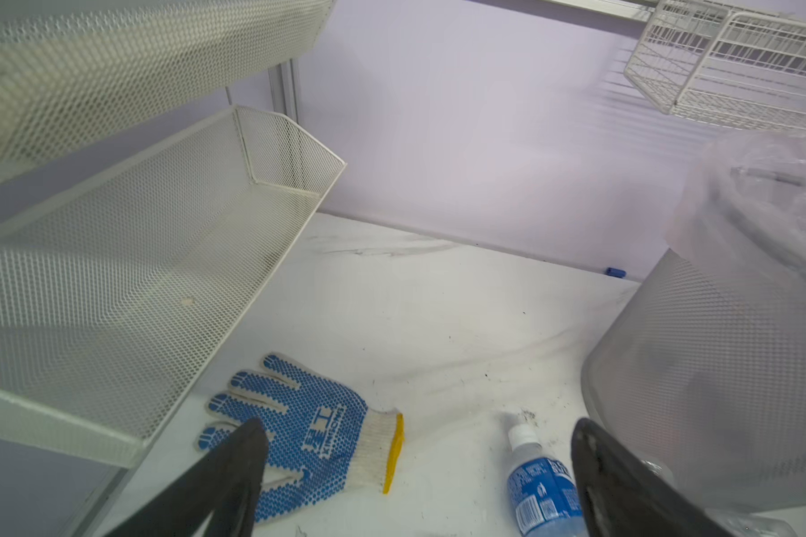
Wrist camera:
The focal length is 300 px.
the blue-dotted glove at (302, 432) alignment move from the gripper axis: 13.0 centimetres to the left and 21.9 centimetres down
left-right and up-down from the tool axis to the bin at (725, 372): 26.1 centimetres to the right and 10.5 centimetres down
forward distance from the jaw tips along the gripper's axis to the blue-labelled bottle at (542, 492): 9.7 centimetres
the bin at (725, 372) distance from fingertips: 30.9 centimetres
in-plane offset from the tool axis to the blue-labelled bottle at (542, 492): 11.3 centimetres to the right and 21.3 centimetres down
